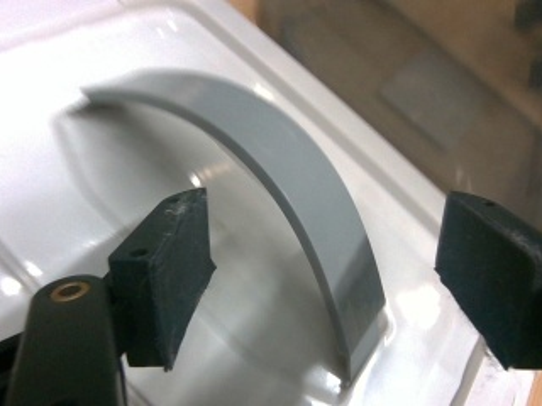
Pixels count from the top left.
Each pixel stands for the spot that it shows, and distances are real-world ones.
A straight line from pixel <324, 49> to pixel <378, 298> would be 145 millimeters long.
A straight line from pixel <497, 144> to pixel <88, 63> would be 216 millimeters long.
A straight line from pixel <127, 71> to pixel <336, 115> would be 94 millimeters long.
